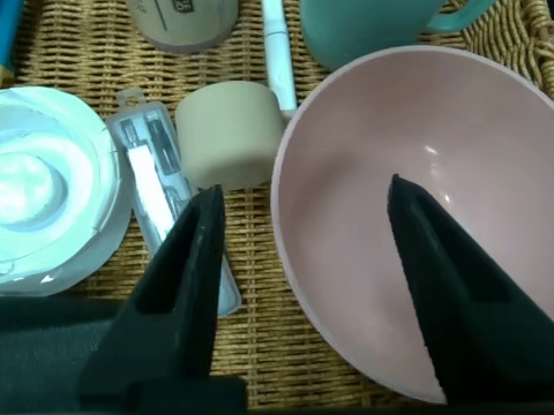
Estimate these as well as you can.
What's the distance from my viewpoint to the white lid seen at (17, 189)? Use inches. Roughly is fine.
7 in

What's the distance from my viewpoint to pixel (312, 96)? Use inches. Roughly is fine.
6 in

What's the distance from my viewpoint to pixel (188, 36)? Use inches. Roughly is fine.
9 in

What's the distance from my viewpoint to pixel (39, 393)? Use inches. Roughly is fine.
6 in

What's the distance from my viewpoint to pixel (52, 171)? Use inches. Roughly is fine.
7 in

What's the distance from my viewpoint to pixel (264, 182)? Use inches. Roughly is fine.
9 in

